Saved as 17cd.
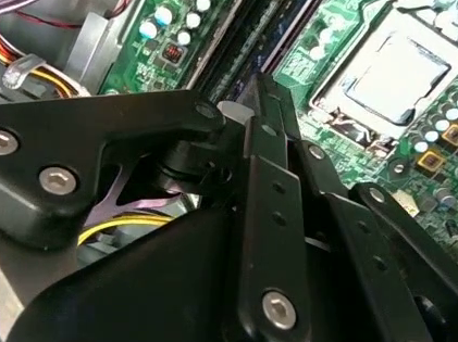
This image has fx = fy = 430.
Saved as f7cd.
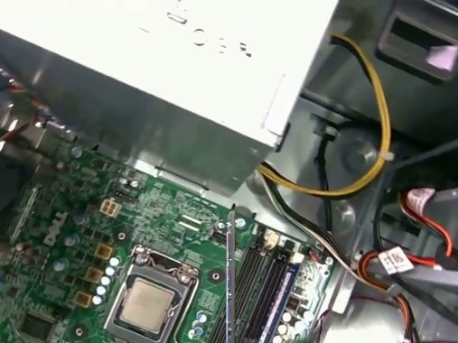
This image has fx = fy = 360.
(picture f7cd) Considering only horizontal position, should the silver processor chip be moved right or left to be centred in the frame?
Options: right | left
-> right
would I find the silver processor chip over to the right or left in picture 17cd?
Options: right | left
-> right
